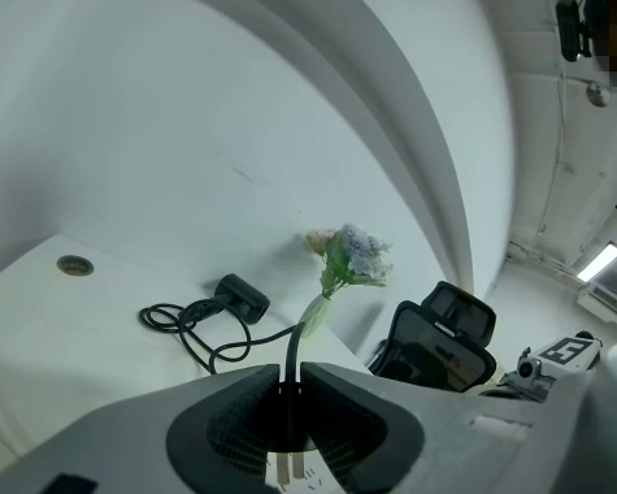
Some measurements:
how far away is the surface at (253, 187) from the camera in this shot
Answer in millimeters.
around 442 millimetres
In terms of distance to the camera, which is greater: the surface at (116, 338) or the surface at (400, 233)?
the surface at (400, 233)
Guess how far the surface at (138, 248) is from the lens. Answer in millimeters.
around 335 millimetres
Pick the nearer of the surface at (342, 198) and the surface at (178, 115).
the surface at (178, 115)
